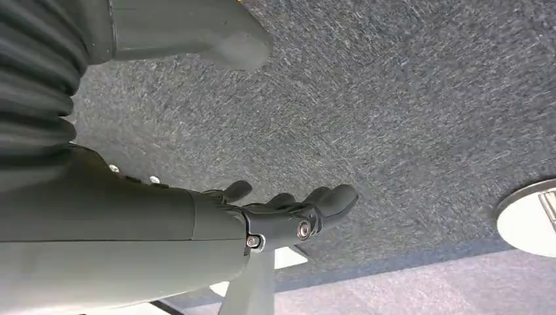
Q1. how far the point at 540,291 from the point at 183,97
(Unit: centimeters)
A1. 153.7 centimeters.

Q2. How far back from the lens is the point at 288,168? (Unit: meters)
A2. 0.968 meters.

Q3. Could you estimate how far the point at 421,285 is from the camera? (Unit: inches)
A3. 50.4 inches.

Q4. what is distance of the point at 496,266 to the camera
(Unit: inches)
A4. 42.6 inches.

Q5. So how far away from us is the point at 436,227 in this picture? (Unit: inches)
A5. 39.7 inches.

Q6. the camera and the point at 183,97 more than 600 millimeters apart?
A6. Yes.

